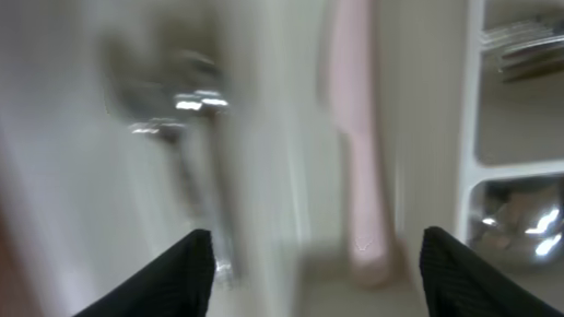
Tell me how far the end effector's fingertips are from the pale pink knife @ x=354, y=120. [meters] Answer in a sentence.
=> From the fingertips, the distance to the pale pink knife @ x=354, y=120 comes to 0.090 m.
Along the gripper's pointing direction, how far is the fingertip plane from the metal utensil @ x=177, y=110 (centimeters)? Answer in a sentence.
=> The approach depth from the fingertips to the metal utensil @ x=177, y=110 is about 7.7 cm.
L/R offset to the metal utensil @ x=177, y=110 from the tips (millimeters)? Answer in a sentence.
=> Relative to the jaws, the side-to-side position of the metal utensil @ x=177, y=110 is 65 mm left.
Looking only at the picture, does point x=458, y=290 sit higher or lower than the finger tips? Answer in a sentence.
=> In the picture, point x=458, y=290 appears lower than the finger tips.
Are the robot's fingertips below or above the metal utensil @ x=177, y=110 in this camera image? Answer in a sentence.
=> The robot's fingertips appear below the metal utensil @ x=177, y=110 in the camera image.
